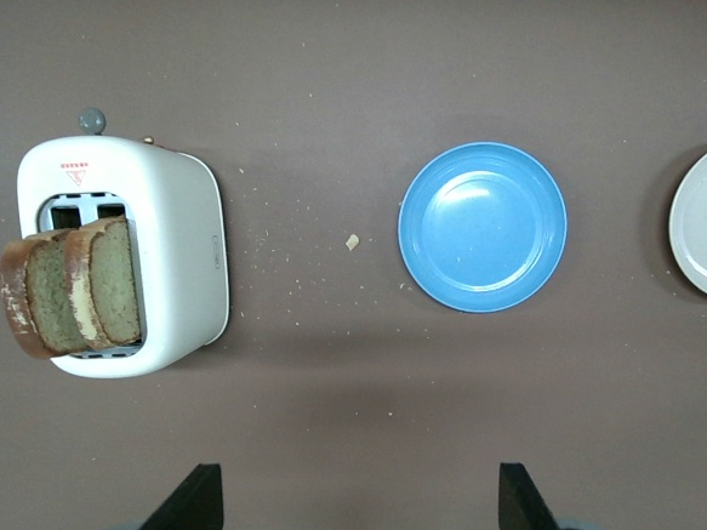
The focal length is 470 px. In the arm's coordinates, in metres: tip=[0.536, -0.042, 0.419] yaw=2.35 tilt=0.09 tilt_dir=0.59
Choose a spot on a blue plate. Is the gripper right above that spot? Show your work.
Blue plate: pixel (483, 209)
Where the gripper would land: (389, 286)
Gap right in the picture ~ 0.113 m
Gap up in the picture ~ 0.092 m
Picture right, in the arm's axes = (cos(yaw), sin(yaw)) = (cos(2.35), sin(2.35)) = (-0.703, 0.711)
Picture up, in the arm's axes = (-sin(yaw), cos(yaw)) = (-0.711, -0.703)
Move = gap right * picture right + gap up * picture up = 0.113 * (-0.703, 0.711) + 0.092 * (-0.711, -0.703) = (-0.145, 0.016) m
New position = tip + move = (0.536, -0.042) + (-0.145, 0.016) = (0.391, -0.026) m
Length of the move = sqrt((-0.145)**2 + 0.016**2) = 0.146 m
Lined up (within 0.02 m)? 0.146 >= 0.02, so no
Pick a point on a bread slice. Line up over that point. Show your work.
Bread slice: pixel (98, 255)
Where the gripper would land: (389, 286)
Gap right in the picture ~ -0.228 m
Gap up in the picture ~ 0.061 m
Picture right, in the arm's axes = (cos(yaw), sin(yaw)) = (cos(2.35), sin(2.35)) = (-0.703, 0.711)
Picture up, in the arm's axes = (-sin(yaw), cos(yaw)) = (-0.711, -0.703)
Move = gap right * picture right + gap up * picture up = -0.228 * (-0.703, 0.711) + 0.061 * (-0.711, -0.703) = (0.117, -0.205) m
New position = tip + move = (0.536, -0.042) + (0.117, -0.205) = (0.653, -0.247) m
Length of the move = sqrt(0.117**2 + (-0.205)**2) = 0.236 m
Lined up before the move (within 0.02 m)? 0.236 >= 0.02, so no
